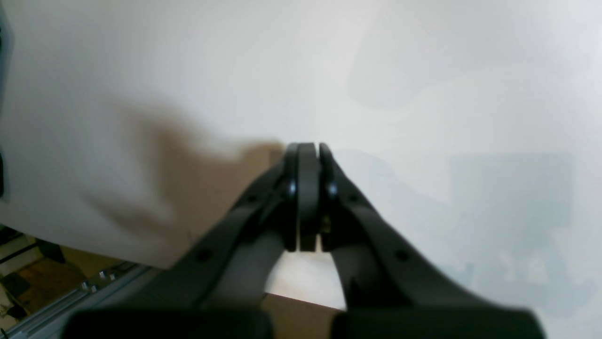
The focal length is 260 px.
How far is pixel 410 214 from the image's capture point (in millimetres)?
146

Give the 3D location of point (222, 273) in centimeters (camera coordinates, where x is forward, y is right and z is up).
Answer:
(5.9, -1.9, -2.3)

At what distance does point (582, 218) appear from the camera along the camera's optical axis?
11.1cm

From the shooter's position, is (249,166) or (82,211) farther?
(82,211)

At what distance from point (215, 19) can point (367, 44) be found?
0.100 meters

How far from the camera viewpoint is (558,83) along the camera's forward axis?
10.3cm

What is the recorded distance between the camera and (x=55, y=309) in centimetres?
38.0

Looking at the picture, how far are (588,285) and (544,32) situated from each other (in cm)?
11.5

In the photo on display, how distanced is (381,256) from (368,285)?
1.3cm

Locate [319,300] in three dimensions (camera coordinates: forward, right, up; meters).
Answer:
(0.181, 0.010, -0.091)

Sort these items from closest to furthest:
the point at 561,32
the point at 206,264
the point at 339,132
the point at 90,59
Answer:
the point at 206,264
the point at 561,32
the point at 339,132
the point at 90,59

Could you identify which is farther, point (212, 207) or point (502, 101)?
point (212, 207)

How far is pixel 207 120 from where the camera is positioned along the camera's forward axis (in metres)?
0.187

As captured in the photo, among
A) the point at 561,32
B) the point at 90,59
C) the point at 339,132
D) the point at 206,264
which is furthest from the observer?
the point at 90,59

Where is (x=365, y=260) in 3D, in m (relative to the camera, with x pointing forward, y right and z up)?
(0.071, 0.016, -0.024)

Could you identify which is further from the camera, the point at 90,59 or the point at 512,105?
the point at 90,59

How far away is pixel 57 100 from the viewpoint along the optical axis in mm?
239

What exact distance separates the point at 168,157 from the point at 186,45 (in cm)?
8.7

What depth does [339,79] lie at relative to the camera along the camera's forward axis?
5.67 inches

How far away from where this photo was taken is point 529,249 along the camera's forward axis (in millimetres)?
123

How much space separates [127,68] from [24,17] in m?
0.139

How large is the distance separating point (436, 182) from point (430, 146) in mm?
19

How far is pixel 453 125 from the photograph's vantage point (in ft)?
0.409
